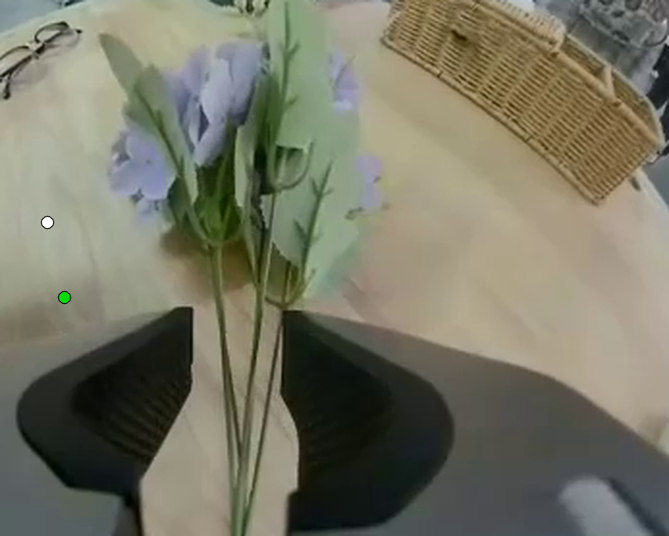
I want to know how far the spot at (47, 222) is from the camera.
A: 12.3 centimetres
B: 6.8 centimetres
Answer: A
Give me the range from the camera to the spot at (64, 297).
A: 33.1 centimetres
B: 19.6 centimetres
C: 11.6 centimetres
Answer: C
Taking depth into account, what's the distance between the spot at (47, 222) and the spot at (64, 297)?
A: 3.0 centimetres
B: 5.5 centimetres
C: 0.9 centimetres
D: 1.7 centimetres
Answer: B
